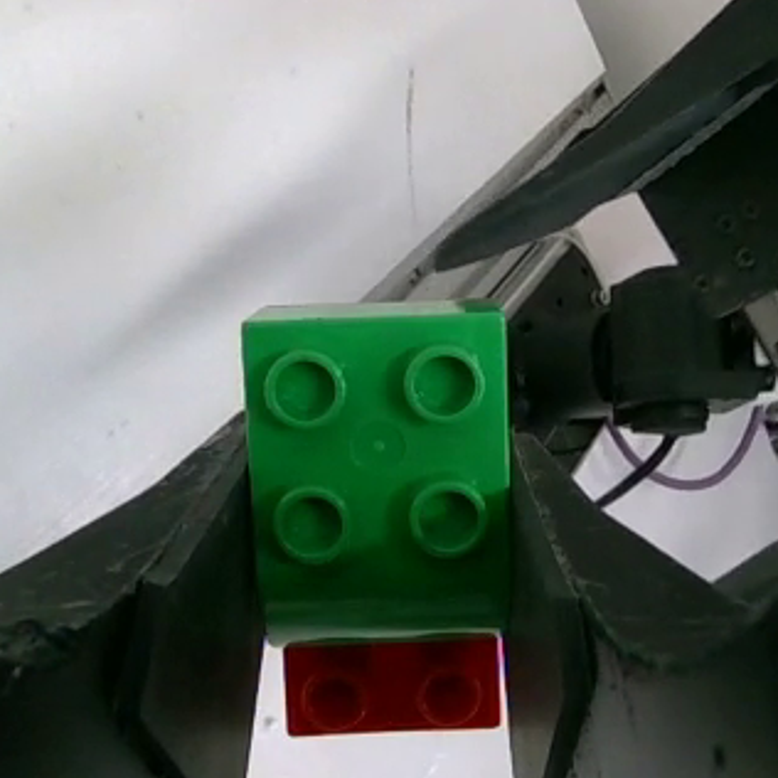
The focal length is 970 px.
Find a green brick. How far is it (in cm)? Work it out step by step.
Position in the image: (372, 400)
Edges: (372, 304), (387, 636)
Apparent size = √((387 − 372)² + (636 − 304)²) = 332 px
Physical size ≈ 4.1 cm
Distance from the camera = focal length × physical size / apparent size = 970 × 4.1 / 332 = 12.0 cm
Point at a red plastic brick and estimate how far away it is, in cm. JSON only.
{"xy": [395, 685], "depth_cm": 13.0}
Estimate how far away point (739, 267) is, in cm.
24.2
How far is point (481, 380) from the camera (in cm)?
11.5
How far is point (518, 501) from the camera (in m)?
0.12
